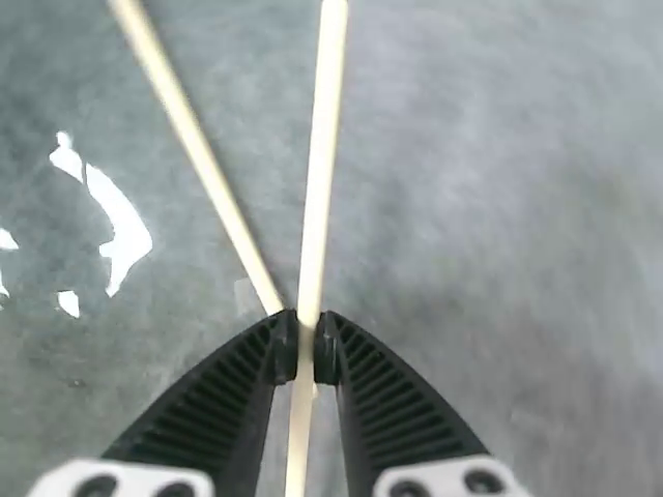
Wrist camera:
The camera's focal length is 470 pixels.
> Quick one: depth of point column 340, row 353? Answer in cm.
about 11.1 centimeters
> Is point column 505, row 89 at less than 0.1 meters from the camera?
no
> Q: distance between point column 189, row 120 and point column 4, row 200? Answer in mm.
about 62 millimeters
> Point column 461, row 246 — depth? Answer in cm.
about 16.0 centimeters
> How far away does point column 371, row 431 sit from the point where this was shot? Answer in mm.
about 89 millimeters
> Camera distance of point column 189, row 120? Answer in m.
about 0.147 meters
